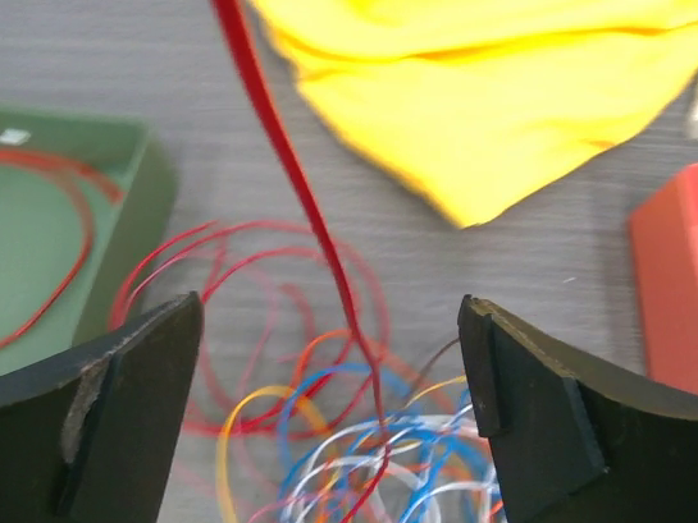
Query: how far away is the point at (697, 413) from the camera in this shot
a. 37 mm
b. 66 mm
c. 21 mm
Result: b.
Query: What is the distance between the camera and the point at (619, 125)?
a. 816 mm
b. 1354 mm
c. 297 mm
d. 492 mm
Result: c.
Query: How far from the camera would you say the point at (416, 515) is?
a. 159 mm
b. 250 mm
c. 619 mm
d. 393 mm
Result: b.
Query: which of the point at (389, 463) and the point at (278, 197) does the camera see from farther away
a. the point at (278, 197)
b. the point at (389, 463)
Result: a.
